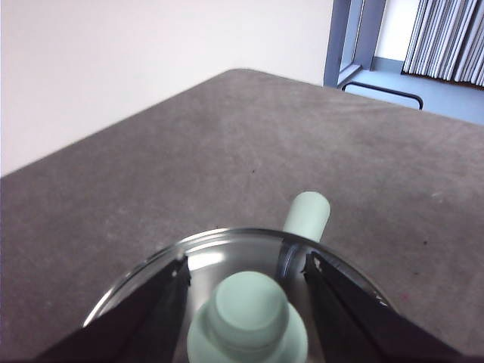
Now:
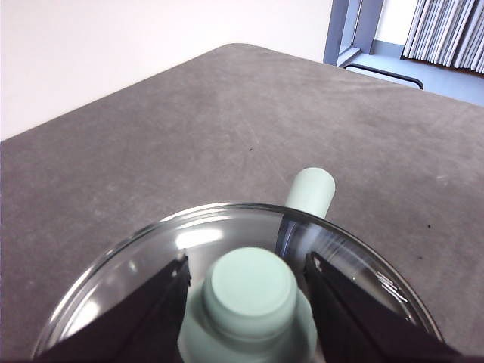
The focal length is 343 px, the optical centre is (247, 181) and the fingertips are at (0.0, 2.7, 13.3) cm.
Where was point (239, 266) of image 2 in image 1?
[238, 288]
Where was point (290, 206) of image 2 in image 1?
[288, 230]
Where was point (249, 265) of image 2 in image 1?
[247, 287]
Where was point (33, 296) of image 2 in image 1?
[51, 316]
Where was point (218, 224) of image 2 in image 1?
[221, 247]
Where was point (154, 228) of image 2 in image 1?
[164, 253]
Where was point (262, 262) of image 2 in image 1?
[259, 285]
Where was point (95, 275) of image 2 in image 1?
[115, 297]
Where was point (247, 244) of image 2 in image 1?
[247, 268]
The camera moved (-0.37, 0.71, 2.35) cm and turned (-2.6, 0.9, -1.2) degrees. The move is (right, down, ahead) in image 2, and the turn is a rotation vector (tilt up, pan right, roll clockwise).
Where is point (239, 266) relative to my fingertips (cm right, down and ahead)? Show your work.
Same point in image 1: (238, 288)
Lens distortion: small
With the camera's turn undone = (238, 288) rotated by (2.6, -0.9, 1.2) degrees = (231, 271)
Shift in x = 231 - 239 = -8 px, too small to triangulate
Depth by eye ≈ 11.4 cm
Right of the camera = (x - centre x) × depth / focal length = (239 - 247) × 11.4 / 343 = -0.3 cm
Down from the camera = (y - centre y) × depth / focal length = (266 - 181) × 11.4 / 343 = 2.8 cm
From the fingertips = (right, down, depth) - fingertips = (-0.3, 2.8, 11.4) - (0.0, 2.7, 13.3) = (-0.3, 0.1, -1.9) cm
Between the fingers? yes
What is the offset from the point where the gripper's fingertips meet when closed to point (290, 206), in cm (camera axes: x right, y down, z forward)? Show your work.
Same point in image 1: (288, 230)
Lens distortion: small
With the camera's turn undone = (288, 230) rotated by (2.6, -0.9, 1.2) degrees = (281, 215)
Shift in x = 281 - 290 = -9 px, too small to triangulate
Depth by eye ≈ 23.5 cm
Right of the camera = (x - centre x) × depth / focal length = (290 - 247) × 23.5 / 343 = 2.9 cm
Down from the camera = (y - centre y) × depth / focal length = (206 - 181) × 23.5 / 343 = 1.7 cm
From the fingertips = (right, down, depth) - fingertips = (2.9, 1.7, 23.5) - (0.0, 2.7, 13.3) = (2.9, -1.0, 10.2) cm
Between the fingers? no
